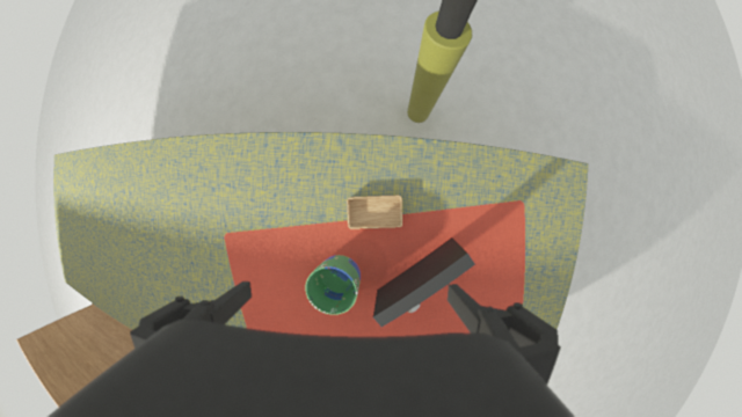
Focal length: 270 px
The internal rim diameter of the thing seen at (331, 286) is 78 mm.
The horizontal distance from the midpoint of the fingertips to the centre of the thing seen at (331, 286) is 127 mm.
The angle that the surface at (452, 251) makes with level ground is 90°.
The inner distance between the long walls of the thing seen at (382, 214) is 47 mm.
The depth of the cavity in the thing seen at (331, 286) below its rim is 75 mm.
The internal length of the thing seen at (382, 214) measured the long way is 85 mm.
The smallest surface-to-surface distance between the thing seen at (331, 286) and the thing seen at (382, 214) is 53 mm.
